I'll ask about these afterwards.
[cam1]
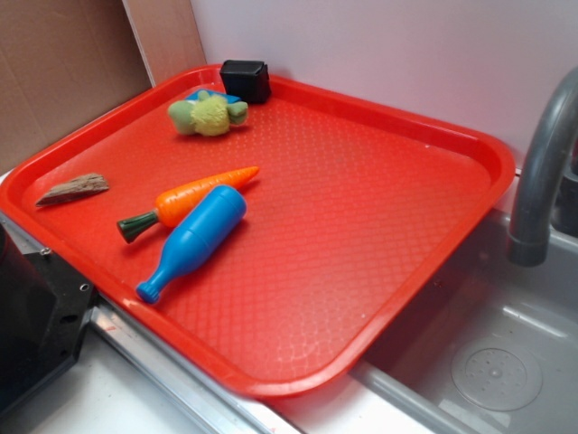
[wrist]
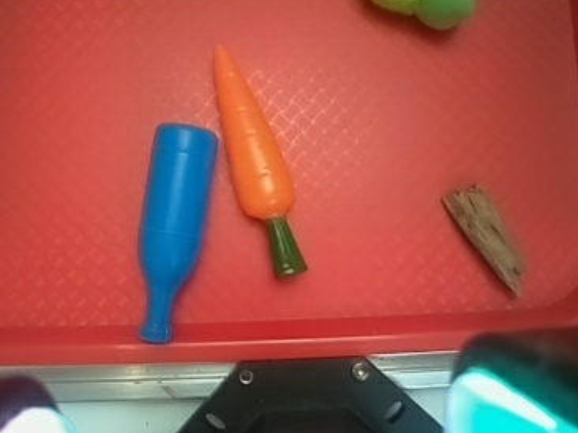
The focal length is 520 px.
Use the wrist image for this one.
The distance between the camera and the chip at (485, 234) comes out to 29 cm.
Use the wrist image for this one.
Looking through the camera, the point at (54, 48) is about 30 cm away.
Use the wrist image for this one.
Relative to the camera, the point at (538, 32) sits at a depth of 32 cm.
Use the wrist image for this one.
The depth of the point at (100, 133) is 29 cm.
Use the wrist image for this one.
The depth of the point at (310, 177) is 30 cm.
